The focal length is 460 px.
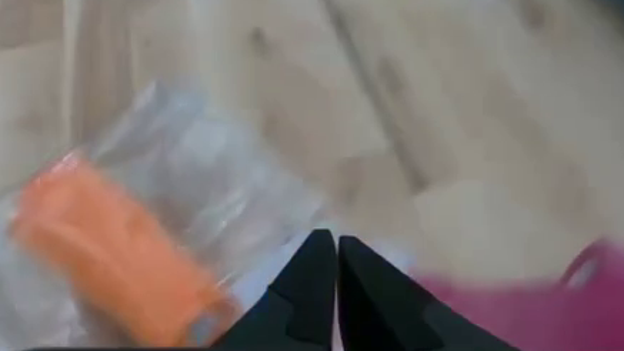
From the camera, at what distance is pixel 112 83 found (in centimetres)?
28.2

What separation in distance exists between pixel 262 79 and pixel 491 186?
148mm

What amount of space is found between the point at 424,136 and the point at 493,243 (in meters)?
0.071

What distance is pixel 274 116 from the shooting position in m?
0.271

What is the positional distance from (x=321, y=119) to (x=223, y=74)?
0.071 meters

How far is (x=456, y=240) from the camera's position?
23.0 centimetres

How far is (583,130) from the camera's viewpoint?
0.271 m

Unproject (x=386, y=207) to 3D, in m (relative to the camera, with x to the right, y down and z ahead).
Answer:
(0.038, 0.016, 0.239)

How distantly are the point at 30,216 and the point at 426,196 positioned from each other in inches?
7.26

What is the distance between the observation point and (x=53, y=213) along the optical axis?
0.181 metres

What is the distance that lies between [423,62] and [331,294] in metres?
0.252

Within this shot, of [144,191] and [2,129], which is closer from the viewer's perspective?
[144,191]

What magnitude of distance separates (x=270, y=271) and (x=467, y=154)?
0.127m

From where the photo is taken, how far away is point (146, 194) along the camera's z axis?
23.9cm

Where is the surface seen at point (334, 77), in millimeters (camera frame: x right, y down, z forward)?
(14, -61, 290)

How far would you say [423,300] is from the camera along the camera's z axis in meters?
0.073

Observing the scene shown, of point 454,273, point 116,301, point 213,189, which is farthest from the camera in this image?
point 213,189

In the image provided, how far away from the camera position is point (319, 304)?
0.070 m

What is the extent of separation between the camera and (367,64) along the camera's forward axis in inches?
11.71

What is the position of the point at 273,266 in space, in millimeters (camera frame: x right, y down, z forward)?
(-19, 43, 220)

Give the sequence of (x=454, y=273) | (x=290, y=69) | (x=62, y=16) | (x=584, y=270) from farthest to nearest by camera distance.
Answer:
1. (x=62, y=16)
2. (x=290, y=69)
3. (x=454, y=273)
4. (x=584, y=270)

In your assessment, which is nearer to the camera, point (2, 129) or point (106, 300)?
point (106, 300)

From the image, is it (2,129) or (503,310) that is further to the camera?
(2,129)
